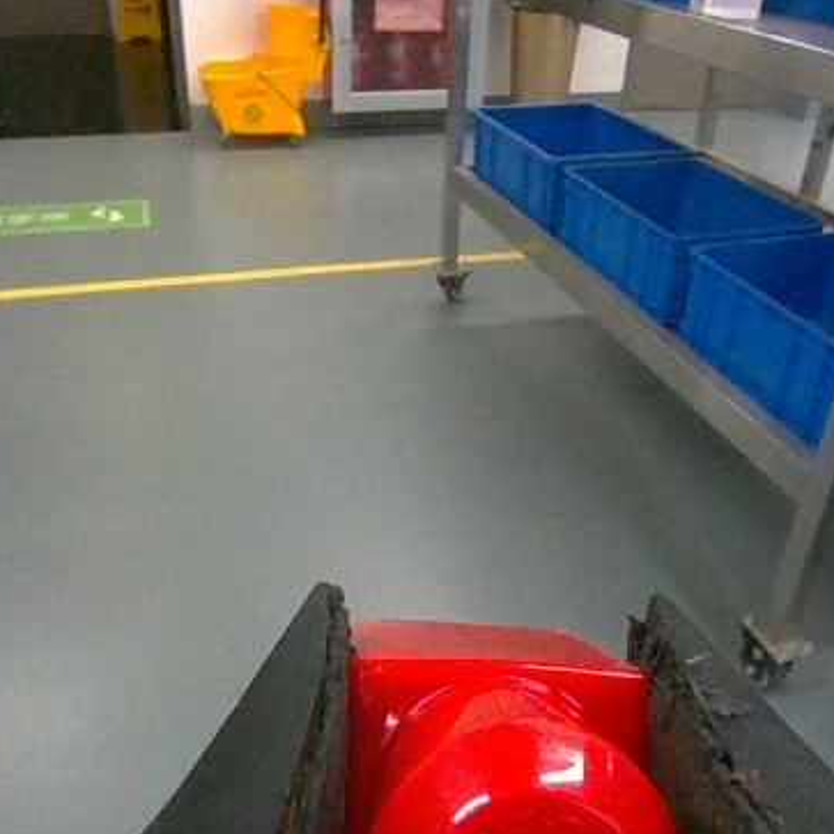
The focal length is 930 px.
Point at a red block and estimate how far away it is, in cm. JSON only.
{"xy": [502, 784], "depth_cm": 6.9}
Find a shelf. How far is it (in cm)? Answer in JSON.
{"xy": [727, 49], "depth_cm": 130.6}
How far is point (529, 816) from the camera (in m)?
0.068
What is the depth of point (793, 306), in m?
1.672
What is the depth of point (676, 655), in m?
0.086
